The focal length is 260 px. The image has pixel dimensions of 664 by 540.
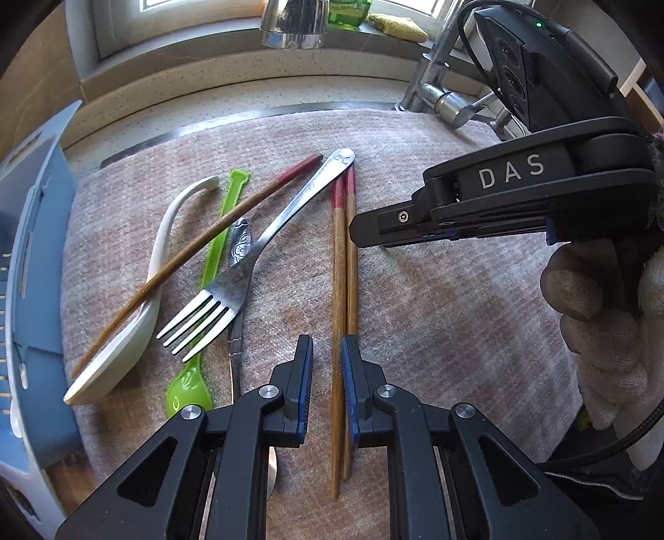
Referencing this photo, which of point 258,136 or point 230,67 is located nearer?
point 258,136

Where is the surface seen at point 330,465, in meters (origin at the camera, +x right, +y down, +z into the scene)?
(0.002, 0.098, 0.106)

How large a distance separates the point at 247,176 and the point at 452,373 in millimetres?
185

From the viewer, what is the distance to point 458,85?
37.9 centimetres

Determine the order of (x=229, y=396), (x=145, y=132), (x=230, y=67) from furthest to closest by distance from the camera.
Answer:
(x=230, y=67) → (x=145, y=132) → (x=229, y=396)

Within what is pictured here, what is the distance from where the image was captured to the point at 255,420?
2.48 inches

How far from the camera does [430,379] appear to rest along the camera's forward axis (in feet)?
0.432

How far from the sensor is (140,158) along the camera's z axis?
151 millimetres

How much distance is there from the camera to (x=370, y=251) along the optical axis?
156mm

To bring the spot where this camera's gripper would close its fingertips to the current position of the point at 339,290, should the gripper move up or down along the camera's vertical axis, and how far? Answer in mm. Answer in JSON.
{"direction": "up", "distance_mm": 27}

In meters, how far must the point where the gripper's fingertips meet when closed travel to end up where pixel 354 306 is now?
0.024

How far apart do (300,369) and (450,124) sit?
30.2 cm

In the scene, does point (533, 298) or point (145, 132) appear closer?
point (533, 298)

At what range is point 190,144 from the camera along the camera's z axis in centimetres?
16.4

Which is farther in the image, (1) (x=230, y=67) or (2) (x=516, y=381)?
(1) (x=230, y=67)

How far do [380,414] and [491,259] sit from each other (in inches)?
6.43

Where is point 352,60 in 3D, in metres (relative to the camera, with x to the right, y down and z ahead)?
(0.039, -0.337, 0.291)

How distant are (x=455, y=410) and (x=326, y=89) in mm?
377

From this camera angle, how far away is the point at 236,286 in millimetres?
129

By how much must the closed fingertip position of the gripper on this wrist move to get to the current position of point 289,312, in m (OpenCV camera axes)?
(-0.020, -0.016, 0.003)

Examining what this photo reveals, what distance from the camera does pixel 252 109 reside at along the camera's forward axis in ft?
0.800

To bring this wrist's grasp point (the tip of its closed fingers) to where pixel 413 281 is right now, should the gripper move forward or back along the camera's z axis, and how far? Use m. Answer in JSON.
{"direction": "forward", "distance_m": 0.023}

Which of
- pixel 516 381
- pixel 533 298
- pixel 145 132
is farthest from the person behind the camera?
pixel 145 132

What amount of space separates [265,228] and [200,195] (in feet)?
0.176

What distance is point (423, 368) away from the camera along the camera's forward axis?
0.439ft

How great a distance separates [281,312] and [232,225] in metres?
0.062

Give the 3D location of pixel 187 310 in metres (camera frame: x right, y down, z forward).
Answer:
(-0.072, 0.017, 0.116)
